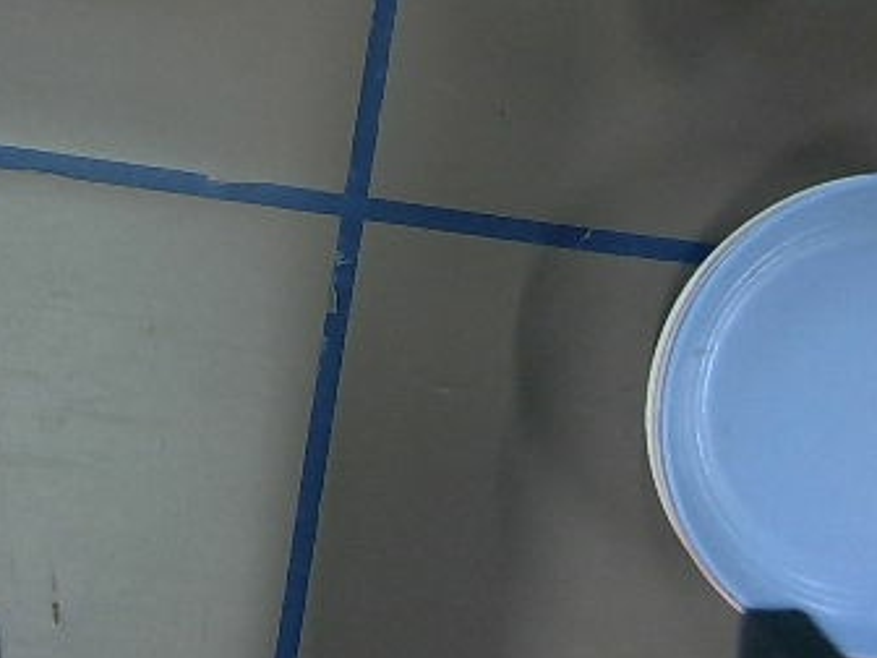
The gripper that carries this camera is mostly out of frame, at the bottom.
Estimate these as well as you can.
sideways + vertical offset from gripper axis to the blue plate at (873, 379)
right by 25.0 centimetres, then down by 5.5 centimetres

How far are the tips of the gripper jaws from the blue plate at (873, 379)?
44.0 centimetres

